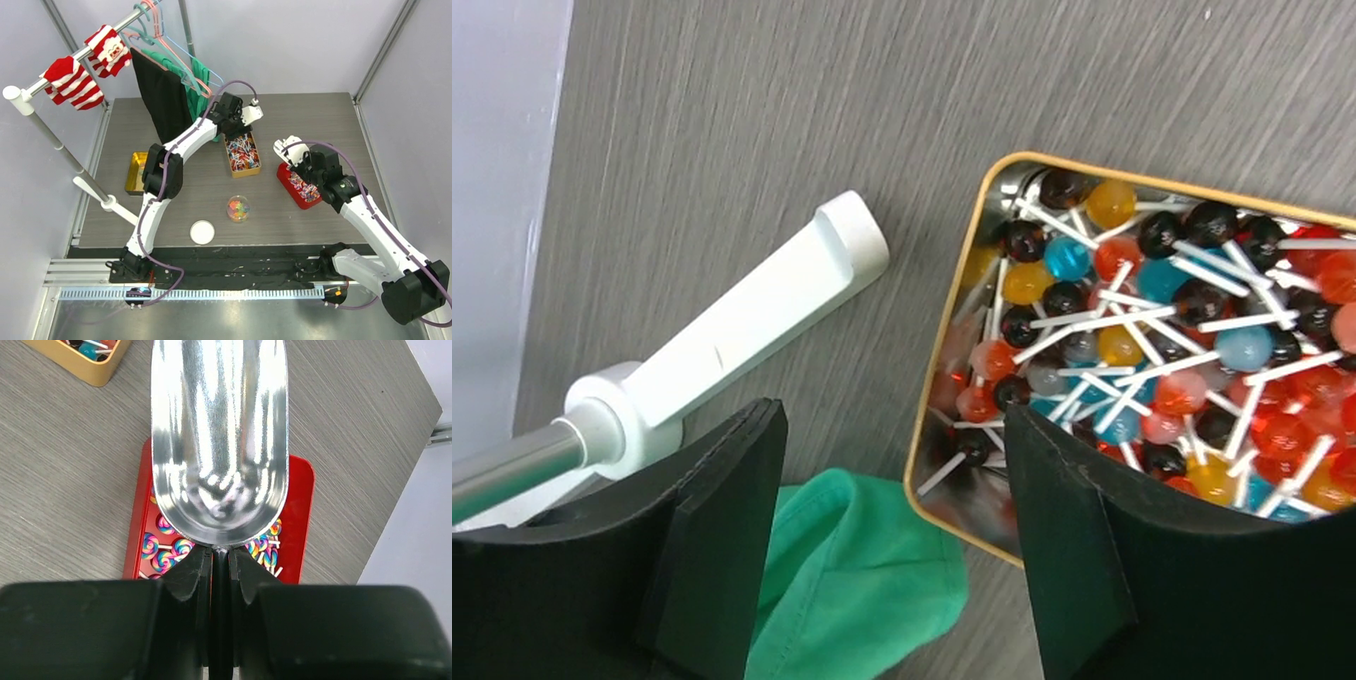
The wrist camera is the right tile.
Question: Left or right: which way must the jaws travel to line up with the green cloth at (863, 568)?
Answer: left

